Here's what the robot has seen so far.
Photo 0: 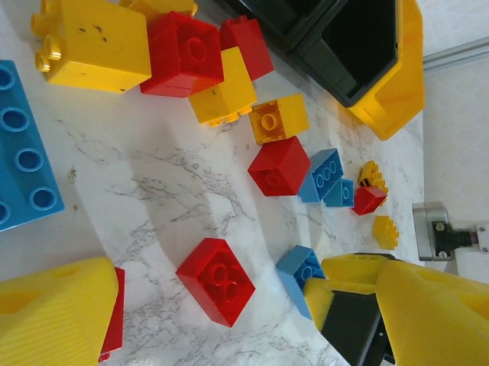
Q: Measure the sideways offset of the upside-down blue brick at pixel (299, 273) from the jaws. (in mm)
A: Right: 46 mm.
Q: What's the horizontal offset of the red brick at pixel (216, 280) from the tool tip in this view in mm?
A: Left: 19 mm.
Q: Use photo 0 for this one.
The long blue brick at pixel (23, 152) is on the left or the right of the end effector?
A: Left.
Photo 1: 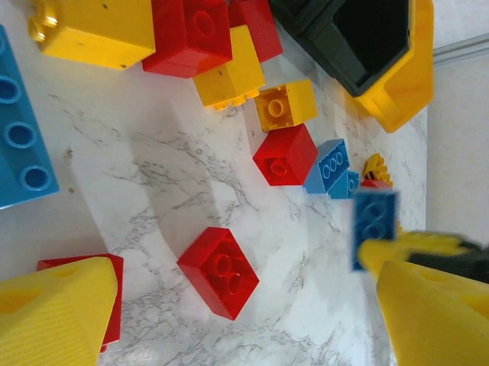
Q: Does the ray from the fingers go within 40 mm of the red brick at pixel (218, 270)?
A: No.
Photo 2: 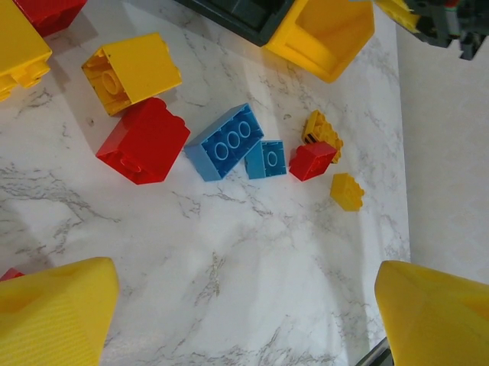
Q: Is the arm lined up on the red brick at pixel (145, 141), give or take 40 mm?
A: No.
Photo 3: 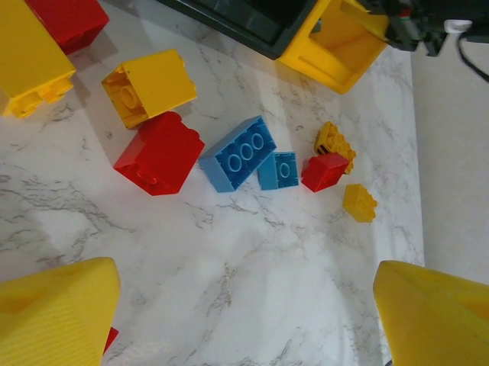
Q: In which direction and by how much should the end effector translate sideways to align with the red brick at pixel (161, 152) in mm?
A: Left: 49 mm.
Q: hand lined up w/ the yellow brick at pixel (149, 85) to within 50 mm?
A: No.
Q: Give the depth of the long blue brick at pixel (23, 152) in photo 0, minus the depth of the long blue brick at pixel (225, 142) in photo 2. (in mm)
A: -106 mm.
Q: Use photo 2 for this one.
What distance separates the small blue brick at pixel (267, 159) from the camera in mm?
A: 256 mm.
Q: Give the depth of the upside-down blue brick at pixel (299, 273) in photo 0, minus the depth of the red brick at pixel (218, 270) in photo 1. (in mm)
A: 81 mm.
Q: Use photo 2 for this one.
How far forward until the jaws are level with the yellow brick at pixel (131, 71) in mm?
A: 100 mm.
